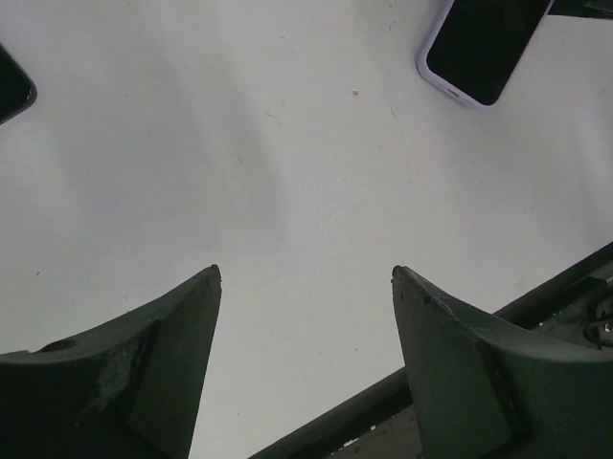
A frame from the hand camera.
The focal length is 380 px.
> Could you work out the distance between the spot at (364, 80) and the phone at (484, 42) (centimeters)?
Straight line: 10.6 centimeters.
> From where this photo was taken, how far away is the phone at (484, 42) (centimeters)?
29.9 centimeters.
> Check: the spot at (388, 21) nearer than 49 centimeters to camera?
Yes
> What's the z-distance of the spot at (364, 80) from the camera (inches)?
It's roughly 11.3 inches from the lens.
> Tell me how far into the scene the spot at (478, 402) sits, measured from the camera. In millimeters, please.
Roughly 74 millimeters.
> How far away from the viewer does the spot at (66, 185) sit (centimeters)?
Around 23.7 centimeters.
